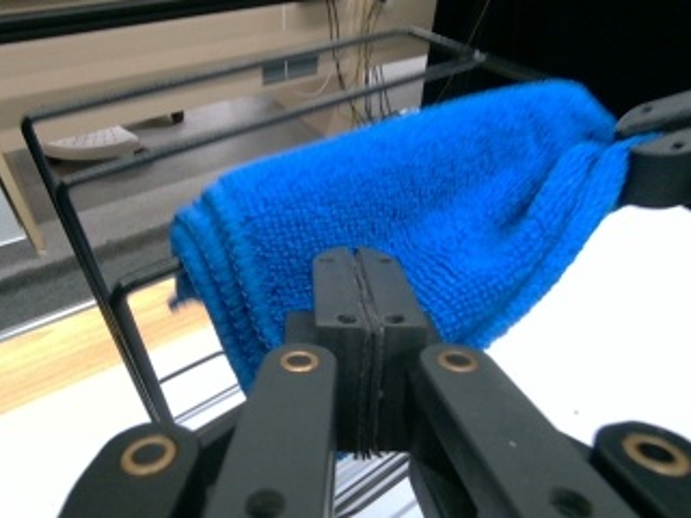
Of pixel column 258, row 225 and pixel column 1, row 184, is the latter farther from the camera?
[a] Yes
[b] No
[a]
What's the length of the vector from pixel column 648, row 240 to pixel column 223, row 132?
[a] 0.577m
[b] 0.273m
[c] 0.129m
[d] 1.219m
[a]
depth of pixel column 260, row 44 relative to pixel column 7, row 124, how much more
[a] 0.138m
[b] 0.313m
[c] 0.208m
[b]
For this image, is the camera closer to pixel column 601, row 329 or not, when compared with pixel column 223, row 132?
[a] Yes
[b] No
[b]
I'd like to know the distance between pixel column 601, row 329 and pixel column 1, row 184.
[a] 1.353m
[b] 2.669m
[a]
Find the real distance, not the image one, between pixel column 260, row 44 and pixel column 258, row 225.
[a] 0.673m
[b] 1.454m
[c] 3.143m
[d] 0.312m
[b]
